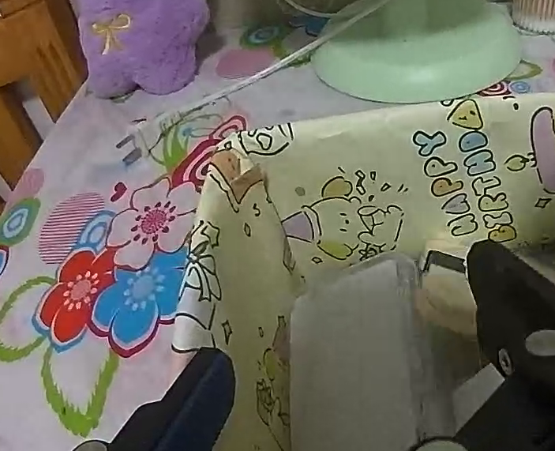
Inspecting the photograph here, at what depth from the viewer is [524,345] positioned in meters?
0.067

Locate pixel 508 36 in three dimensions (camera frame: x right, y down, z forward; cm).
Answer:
(17.6, -15.3, 33.4)

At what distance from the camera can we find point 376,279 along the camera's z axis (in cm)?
17.3

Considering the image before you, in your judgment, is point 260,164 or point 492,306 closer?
point 492,306

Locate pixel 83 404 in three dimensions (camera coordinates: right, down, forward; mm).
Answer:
(-109, 92, 234)

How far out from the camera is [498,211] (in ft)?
0.603

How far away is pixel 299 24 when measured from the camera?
0.449m

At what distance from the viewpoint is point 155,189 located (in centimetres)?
33.2

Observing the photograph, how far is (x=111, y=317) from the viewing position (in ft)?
0.878

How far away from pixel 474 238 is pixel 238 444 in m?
0.131

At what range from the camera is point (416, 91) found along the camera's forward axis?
324 millimetres

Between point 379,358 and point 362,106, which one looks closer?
point 379,358

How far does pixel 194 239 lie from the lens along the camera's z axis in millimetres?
145

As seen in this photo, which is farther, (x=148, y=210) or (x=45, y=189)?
(x=45, y=189)

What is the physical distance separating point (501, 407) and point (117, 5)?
412 mm

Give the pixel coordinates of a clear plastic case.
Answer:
(354, 366)

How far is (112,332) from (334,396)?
152mm

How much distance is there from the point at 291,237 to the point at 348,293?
3.9 cm
